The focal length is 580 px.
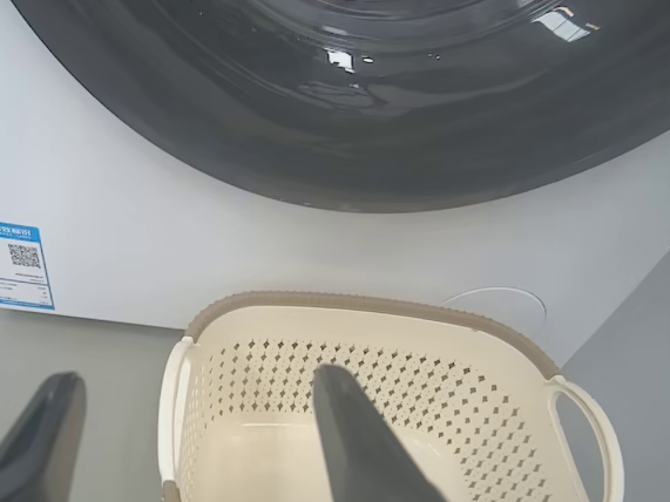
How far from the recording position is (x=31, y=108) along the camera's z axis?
1.178 feet

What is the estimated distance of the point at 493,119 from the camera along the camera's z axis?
1.173ft

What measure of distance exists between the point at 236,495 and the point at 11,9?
1.261 ft

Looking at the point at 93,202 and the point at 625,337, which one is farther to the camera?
the point at 625,337

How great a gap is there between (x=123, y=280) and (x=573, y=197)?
35.5 cm

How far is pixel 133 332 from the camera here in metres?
0.54

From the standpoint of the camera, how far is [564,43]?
0.35m

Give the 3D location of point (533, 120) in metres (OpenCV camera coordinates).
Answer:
(0.109, -0.073, 0.356)

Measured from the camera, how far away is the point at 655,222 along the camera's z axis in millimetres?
472

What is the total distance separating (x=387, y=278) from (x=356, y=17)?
0.703ft

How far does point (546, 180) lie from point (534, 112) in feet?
0.15

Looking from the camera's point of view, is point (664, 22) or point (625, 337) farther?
point (625, 337)

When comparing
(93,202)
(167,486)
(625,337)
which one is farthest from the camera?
(625,337)

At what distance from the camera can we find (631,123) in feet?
1.16

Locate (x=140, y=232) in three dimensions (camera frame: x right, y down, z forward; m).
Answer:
(-0.155, -0.014, 0.442)

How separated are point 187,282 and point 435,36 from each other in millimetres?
268

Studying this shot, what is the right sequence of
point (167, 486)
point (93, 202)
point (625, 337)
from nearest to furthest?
1. point (167, 486)
2. point (93, 202)
3. point (625, 337)

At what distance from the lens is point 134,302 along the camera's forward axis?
0.50 meters

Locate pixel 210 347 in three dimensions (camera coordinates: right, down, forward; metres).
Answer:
(-0.092, 0.074, 0.419)

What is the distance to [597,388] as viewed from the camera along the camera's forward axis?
61.8cm

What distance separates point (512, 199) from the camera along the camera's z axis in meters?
0.45

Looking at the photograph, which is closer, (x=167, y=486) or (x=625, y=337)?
(x=167, y=486)

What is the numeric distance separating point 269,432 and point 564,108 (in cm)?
33.3
